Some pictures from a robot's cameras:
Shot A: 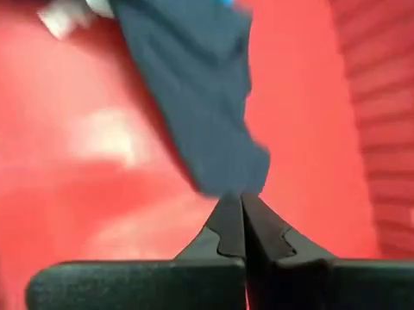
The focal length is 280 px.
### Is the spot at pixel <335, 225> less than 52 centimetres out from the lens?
yep

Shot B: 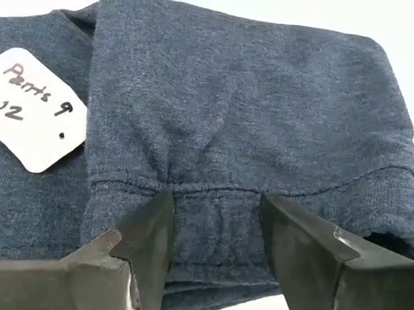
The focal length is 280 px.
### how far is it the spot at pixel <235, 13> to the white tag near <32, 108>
14.7 centimetres

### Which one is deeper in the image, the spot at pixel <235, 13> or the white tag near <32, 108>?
the spot at pixel <235, 13>

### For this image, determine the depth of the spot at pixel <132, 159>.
11.6 centimetres

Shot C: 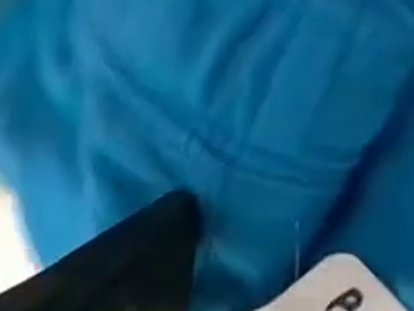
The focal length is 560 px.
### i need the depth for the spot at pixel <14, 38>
16.0 centimetres

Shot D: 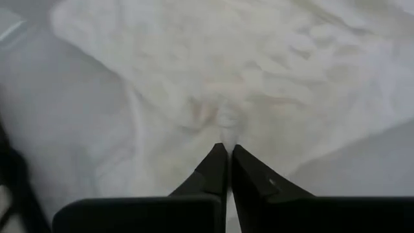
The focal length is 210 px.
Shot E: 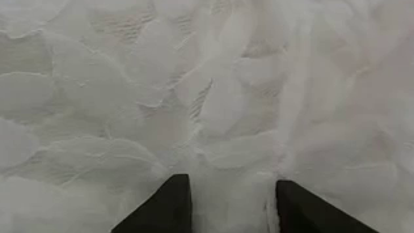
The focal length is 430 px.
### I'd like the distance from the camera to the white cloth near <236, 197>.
10.4 centimetres

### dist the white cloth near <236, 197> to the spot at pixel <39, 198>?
4.7 centimetres

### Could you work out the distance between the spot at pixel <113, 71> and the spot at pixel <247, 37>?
3.8 centimetres

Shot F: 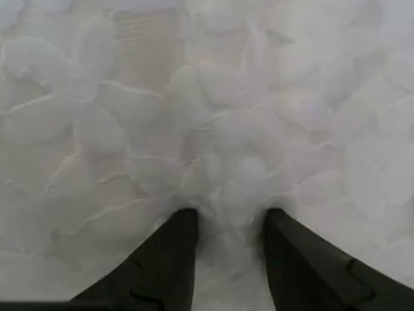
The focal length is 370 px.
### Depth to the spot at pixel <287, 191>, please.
10.2 centimetres

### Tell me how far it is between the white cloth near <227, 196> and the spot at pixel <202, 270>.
2.1 centimetres

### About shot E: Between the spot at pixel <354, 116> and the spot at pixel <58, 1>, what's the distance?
8.3 centimetres

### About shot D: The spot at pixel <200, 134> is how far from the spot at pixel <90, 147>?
9.4 centimetres

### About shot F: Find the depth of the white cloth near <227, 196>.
9.9 centimetres

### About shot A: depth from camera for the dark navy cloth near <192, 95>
22.9 centimetres

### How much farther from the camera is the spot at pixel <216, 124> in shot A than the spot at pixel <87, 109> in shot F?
14.7 centimetres

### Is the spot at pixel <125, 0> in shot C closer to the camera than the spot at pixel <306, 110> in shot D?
yep

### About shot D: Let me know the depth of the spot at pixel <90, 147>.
17.3 centimetres

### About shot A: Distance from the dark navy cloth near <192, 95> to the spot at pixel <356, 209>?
23.2 centimetres

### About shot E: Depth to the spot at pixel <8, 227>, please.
9.3 centimetres

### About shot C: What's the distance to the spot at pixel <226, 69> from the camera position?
11.7 centimetres

